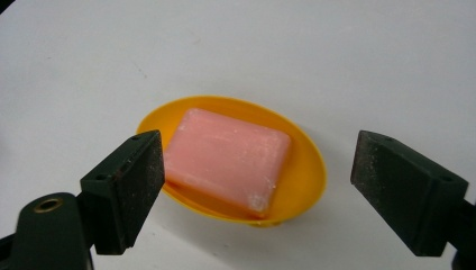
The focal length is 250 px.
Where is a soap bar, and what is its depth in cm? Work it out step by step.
Location: (225, 153)
Endpoints: (172, 137), (277, 177)
Apparent span = √((277 - 172)² + (177 - 137)²) = 112 px
Actual span ≈ 7.4 cm
Distance from the camera = focal length × actual span / apparent span = 250 × 7.4 / 112 = 16.5 cm
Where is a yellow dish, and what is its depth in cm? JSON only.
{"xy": [301, 182], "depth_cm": 14.8}
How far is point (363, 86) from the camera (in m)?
0.214
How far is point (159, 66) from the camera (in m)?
0.274
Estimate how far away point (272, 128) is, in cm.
15.7
